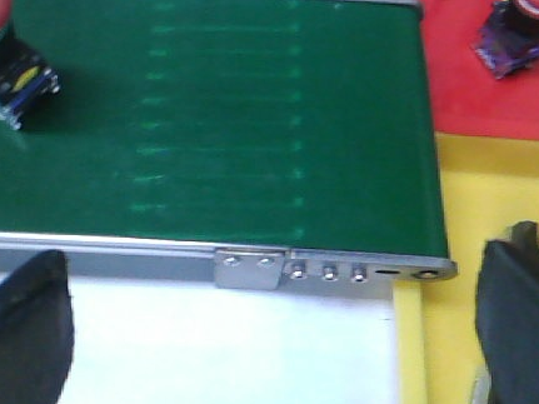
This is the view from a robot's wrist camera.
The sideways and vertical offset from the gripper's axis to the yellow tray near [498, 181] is 13.5 centimetres to the right and 9.6 centimetres down.
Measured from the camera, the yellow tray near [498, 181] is 38.0 centimetres away.
